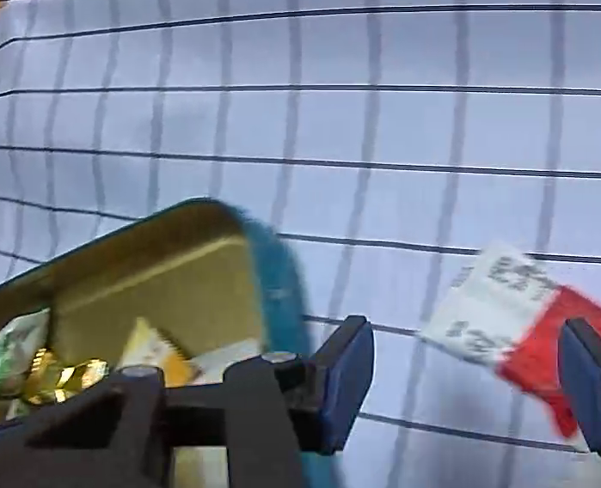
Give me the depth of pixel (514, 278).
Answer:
About 0.228 meters.
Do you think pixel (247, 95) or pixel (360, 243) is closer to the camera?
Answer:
Pixel (360, 243).
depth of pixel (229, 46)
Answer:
About 0.319 meters.
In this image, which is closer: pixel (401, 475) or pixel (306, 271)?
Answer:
Pixel (401, 475).
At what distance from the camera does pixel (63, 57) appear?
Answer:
About 0.375 meters.
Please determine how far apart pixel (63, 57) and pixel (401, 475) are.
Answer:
About 0.309 meters.
